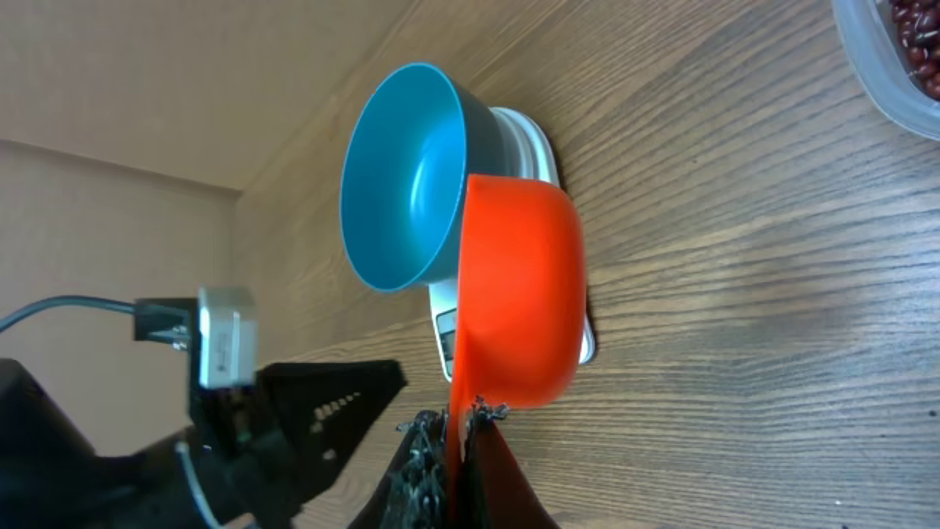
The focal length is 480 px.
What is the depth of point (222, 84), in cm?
66.4
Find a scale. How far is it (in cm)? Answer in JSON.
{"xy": [526, 144], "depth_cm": 34.6}
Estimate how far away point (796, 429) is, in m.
0.235
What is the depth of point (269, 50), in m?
0.615
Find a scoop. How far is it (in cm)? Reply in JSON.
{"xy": [520, 276], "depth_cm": 10.4}
